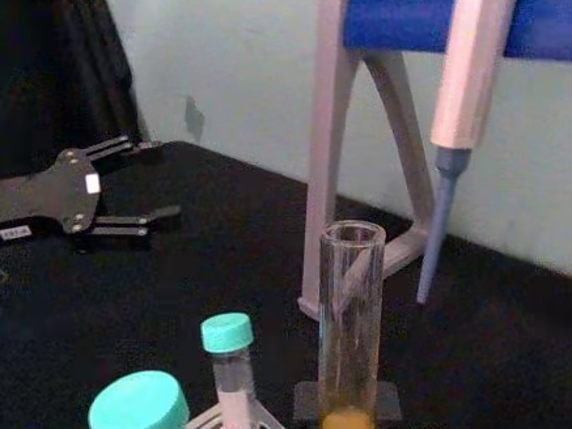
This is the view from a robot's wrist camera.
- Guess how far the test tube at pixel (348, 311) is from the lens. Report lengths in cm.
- About 12.6 cm.
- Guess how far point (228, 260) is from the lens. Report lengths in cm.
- About 51.8 cm.
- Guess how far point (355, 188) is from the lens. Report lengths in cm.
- About 59.4 cm.
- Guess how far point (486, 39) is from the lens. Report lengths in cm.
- About 24.2 cm.
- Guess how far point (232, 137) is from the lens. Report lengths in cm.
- About 77.6 cm.
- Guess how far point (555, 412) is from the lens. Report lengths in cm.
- About 29.8 cm.
